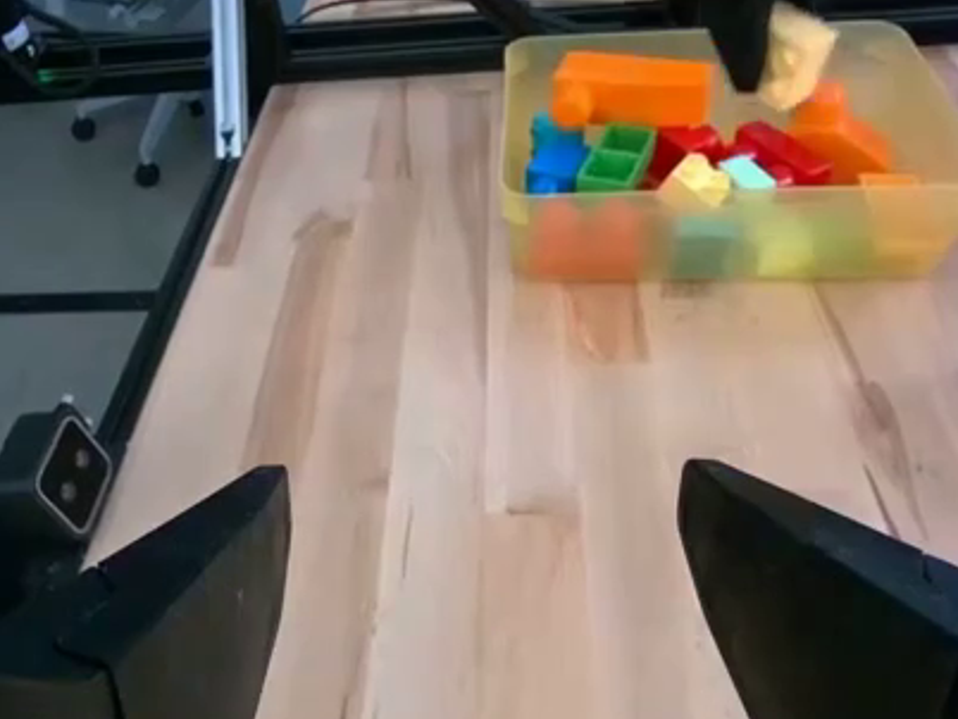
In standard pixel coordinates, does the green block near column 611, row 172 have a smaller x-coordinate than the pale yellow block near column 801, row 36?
Yes.
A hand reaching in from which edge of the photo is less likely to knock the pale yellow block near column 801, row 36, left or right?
Left.
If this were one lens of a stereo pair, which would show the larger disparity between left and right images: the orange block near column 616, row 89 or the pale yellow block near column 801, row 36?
The pale yellow block.
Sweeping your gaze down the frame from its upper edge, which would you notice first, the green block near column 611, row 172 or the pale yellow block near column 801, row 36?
The pale yellow block.
